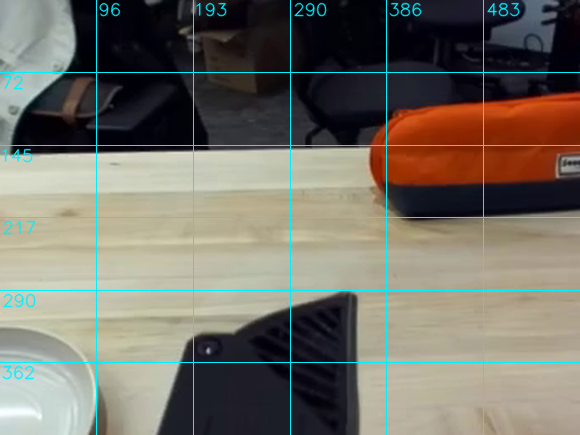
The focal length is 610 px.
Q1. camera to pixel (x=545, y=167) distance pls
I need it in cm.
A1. 51.8

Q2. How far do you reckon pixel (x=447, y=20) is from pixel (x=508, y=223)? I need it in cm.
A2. 142.5

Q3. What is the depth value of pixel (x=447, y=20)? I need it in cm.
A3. 177.1

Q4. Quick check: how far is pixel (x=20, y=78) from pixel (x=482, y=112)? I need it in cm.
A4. 84.0

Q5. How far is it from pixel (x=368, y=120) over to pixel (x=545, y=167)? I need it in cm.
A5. 85.7

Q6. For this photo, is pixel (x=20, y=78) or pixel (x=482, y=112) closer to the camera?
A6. pixel (x=482, y=112)

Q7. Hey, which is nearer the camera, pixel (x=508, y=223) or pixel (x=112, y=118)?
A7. pixel (x=508, y=223)

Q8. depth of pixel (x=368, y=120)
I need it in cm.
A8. 135.6

